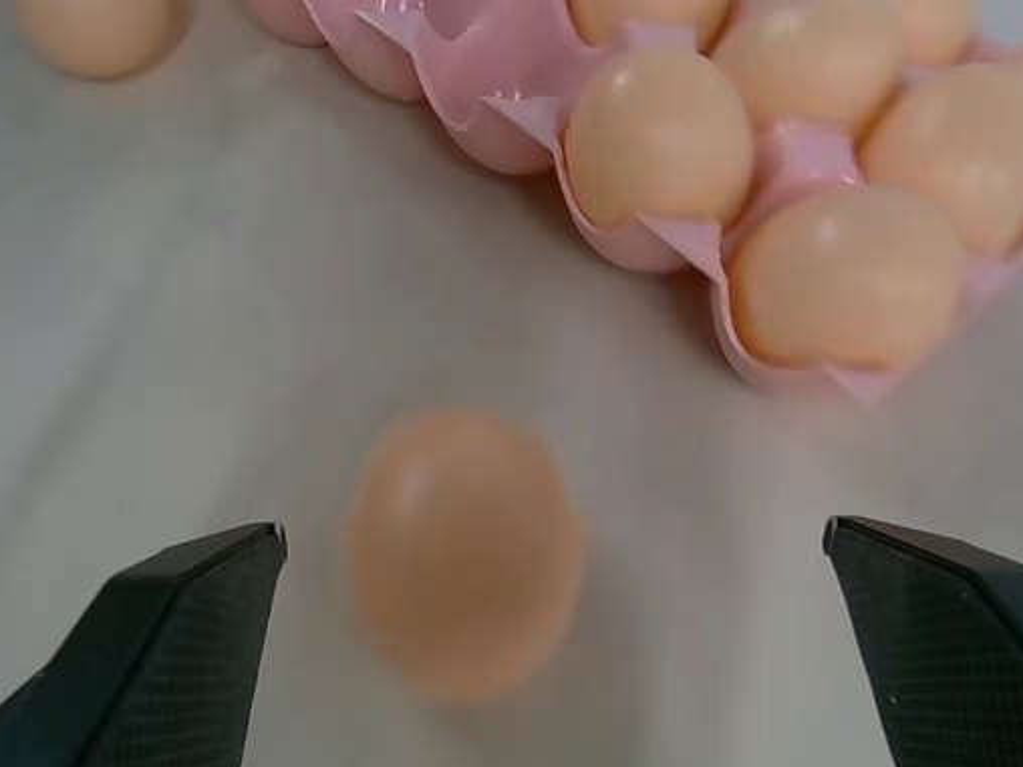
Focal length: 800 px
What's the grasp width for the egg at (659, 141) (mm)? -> Just about 38 millimeters.
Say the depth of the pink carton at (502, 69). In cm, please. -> It's 18.2 centimeters away.
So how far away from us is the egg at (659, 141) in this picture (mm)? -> It's 155 millimeters away.
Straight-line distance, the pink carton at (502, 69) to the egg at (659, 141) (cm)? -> About 5.1 centimeters.
